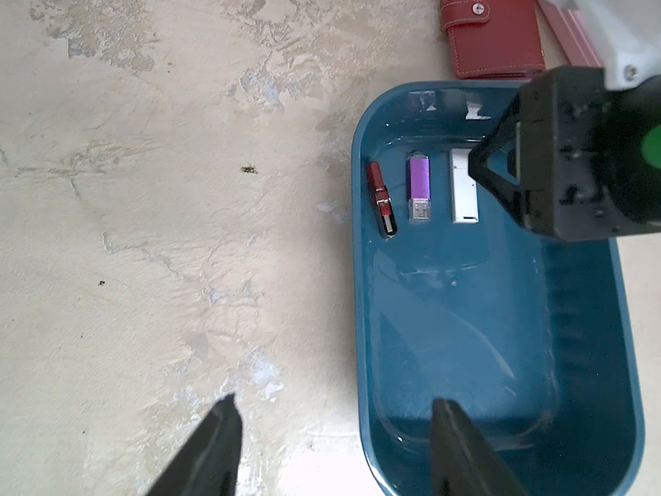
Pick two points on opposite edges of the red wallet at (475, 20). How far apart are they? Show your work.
Real span: about 8.0 cm
Edges: (441, 26), (535, 11)
Apparent span = sqrt((535 - 441)^2 + (26 - 11)^2) = 95 px
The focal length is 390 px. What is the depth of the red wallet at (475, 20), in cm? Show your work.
Distance from the camera = focal length * real span / apparent span = 390 * 8.0 / 95 = 32.8 cm
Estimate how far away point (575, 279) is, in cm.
26.9
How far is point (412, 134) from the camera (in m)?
0.314
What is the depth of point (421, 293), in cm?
29.2
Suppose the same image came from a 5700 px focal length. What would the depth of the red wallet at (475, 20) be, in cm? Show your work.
Distance from the camera = focal length * real span / apparent span = 5700 * 8.0 / 95 = 480.0 cm
